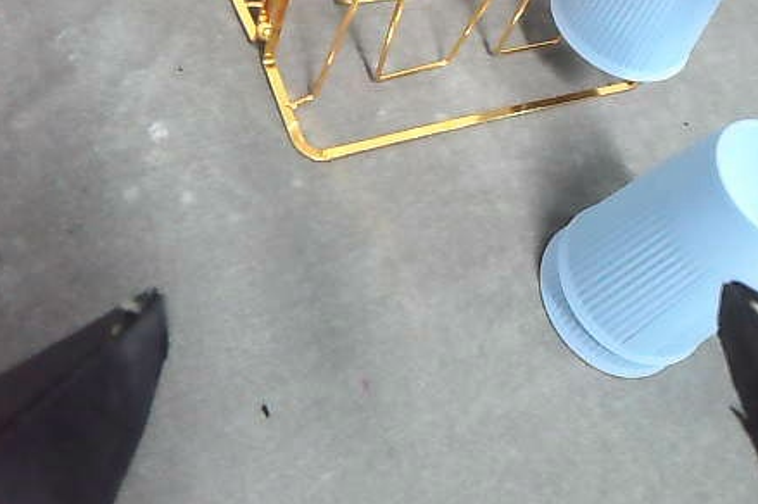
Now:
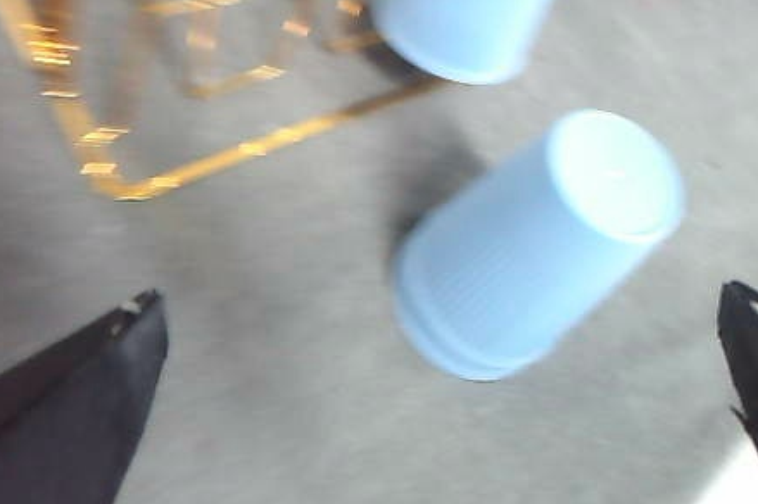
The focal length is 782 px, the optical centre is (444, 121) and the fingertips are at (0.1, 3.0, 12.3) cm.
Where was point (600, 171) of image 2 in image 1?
out of view
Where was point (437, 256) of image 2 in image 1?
[587, 249]
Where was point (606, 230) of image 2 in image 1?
out of view
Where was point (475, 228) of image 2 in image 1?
[630, 221]
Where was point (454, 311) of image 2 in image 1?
[599, 304]
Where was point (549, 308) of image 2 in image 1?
[699, 306]
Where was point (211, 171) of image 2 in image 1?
[389, 145]
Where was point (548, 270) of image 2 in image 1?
[702, 266]
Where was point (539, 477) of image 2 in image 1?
[667, 477]
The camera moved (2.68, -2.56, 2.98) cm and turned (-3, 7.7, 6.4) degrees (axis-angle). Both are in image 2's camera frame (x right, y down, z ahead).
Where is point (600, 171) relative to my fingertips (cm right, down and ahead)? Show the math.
Same point in image 1: out of view, so can't triangulate
Estimated depth ≈ 28.5 cm
Right of the camera = (x − centre x) × depth / focal length = (600 − 444) × 28.5 / 782 = 5.7 cm
Down from the camera = (y − centre y) × depth / focal length = (171 − 121) × 28.5 / 782 = 1.8 cm
From the fingertips = (right, down, depth) − fingertips = (5.7, 1.8, 28.5) − (0.1, 3.0, 12.3) = (5.6, -1.2, 16.2) cm
If I closed now, would that point be between the fingertips? no
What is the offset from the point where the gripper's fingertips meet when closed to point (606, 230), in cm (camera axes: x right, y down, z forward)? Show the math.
Same point in image 1: out of view, so can't triangulate
Estimated depth ≈ 27.3 cm
Right of the camera = (x − centre x) × depth / focal length = (606 − 444) × 27.3 / 782 = 5.7 cm
Down from the camera = (y − centre y) × depth / focal length = (230 − 121) × 27.3 / 782 = 3.8 cm
From the fingertips = (right, down, depth) − fingertips = (5.7, 3.8, 27.3) − (0.1, 3.0, 12.3) = (5.6, 0.8, 15.0) cm
If I closed now, would that point be between the fingertips? no
